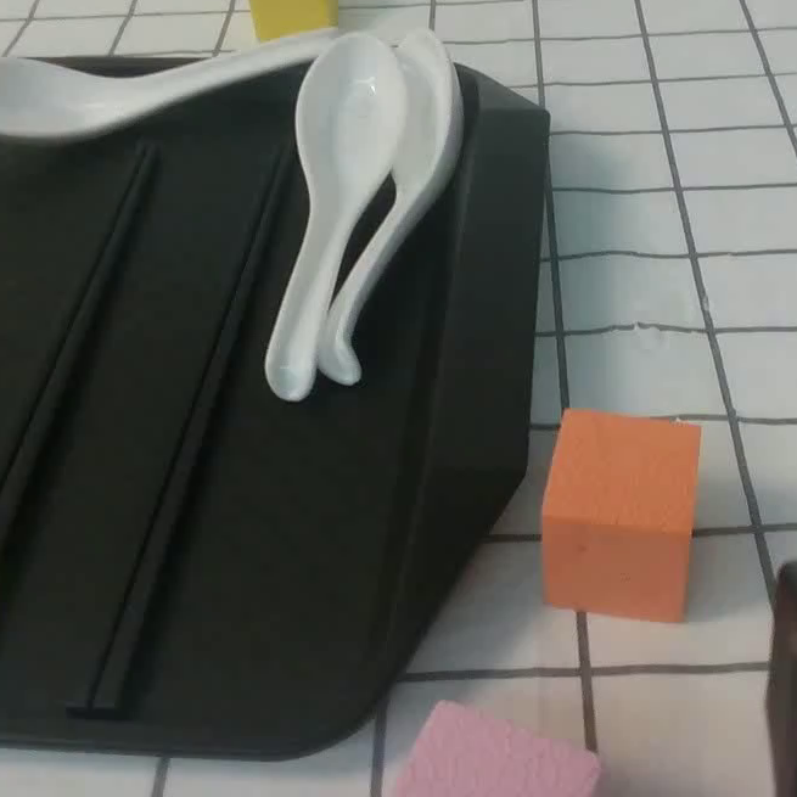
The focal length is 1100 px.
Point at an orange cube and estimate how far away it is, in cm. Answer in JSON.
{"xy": [617, 515], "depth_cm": 21.7}
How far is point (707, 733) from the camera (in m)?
0.22
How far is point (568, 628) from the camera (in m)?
0.23
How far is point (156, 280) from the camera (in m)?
0.33
